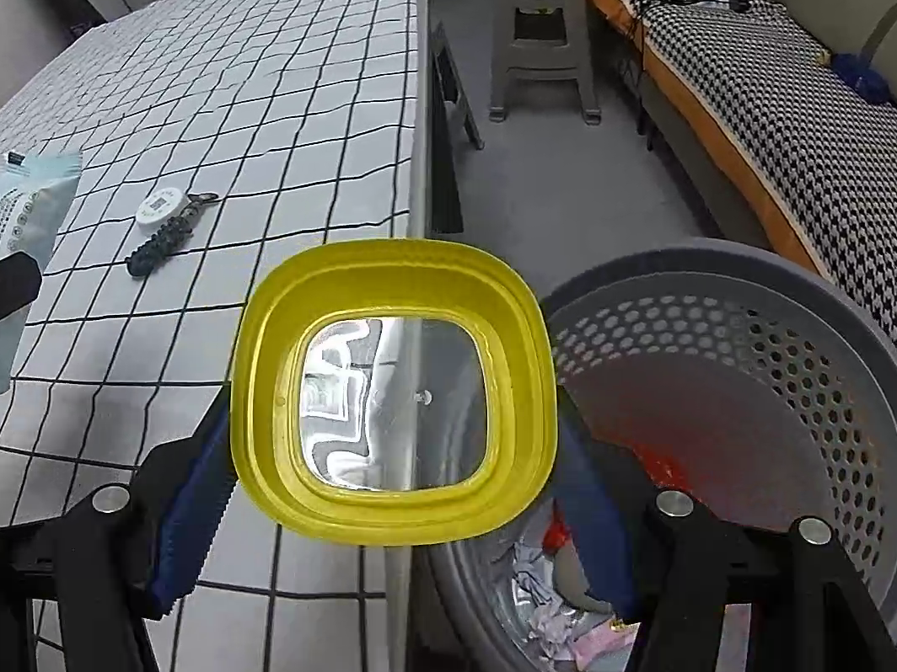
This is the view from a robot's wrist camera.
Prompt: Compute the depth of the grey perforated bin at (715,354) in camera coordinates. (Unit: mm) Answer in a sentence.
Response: The z-distance from the camera to the grey perforated bin at (715,354) is 293 millimetres.

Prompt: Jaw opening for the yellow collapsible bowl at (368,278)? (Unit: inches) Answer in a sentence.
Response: To fit around the yellow collapsible bowl at (368,278), the fingers should spread 2.7 inches.

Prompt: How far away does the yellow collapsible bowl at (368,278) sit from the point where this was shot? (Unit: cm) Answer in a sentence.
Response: The estimated depth of the yellow collapsible bowl at (368,278) from the camera is 13.0 centimetres.

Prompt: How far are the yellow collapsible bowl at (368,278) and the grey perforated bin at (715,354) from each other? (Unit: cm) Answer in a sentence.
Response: The yellow collapsible bowl at (368,278) and the grey perforated bin at (715,354) sit about 27.8 centimetres from each other.

